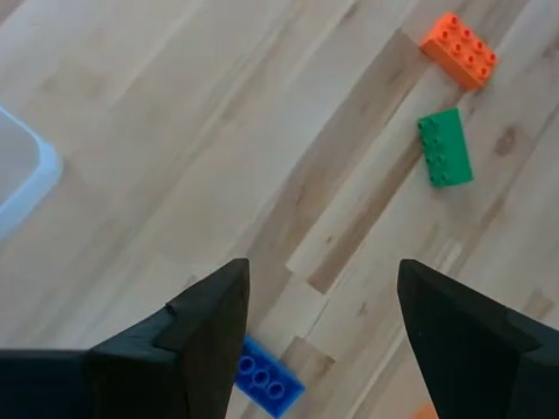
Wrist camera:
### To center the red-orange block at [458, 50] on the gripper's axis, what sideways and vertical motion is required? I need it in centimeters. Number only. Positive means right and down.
12.9, -7.7

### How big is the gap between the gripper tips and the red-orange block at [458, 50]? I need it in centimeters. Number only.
29.6

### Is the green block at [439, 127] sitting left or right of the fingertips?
right

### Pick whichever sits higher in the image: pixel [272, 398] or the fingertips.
the fingertips

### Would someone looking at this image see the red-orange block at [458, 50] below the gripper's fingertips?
no

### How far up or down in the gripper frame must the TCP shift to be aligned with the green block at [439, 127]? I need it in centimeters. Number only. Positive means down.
-1.5

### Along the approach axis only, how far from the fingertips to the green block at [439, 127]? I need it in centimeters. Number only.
22.2

